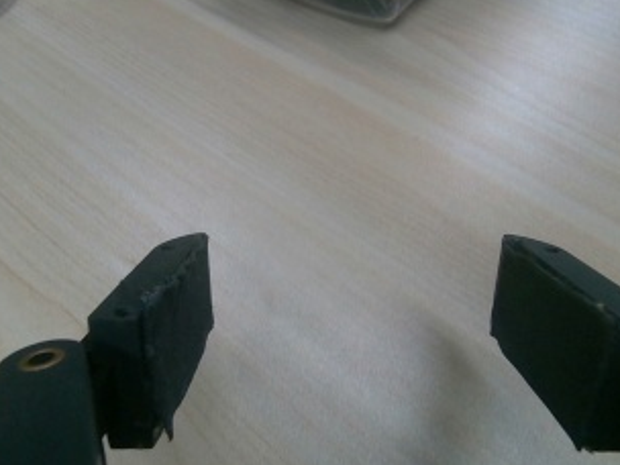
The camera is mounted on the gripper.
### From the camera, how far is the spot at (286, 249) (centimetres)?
13.3

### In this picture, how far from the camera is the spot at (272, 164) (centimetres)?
14.9

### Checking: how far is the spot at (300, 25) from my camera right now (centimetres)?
18.9

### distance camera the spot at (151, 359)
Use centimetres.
6.7

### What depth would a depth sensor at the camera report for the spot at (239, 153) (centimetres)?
15.1

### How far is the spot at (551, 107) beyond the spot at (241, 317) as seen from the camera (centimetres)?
4.6

